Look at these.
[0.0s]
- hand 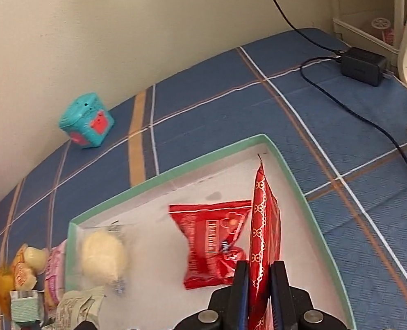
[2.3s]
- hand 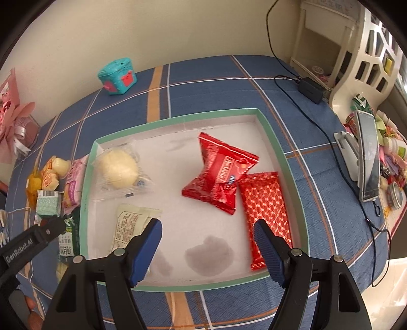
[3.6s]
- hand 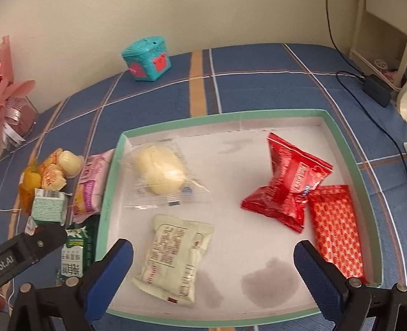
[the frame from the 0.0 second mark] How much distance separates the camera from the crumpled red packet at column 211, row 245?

7.7 inches

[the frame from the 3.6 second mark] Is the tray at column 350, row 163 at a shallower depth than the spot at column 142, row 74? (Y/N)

Y

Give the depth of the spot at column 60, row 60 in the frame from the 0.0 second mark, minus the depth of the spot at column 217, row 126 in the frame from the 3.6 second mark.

8.3 inches

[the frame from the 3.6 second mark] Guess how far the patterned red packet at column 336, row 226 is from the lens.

6.2 inches

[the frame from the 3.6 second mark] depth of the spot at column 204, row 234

7.4 inches

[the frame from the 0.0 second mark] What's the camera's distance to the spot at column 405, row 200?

7.5 inches

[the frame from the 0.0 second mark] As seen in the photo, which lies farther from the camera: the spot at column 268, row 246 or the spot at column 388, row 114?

The spot at column 388, row 114

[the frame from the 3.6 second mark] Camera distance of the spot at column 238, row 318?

5.4 inches

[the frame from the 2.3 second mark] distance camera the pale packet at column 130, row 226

6.7 inches

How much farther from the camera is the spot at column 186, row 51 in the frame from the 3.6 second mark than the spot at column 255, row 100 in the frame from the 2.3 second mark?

7.3 inches

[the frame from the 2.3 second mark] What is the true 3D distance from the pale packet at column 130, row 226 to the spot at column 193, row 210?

3.3 inches

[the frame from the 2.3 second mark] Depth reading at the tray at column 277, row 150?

7.9 inches

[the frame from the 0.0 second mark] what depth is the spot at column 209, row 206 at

8.8 inches

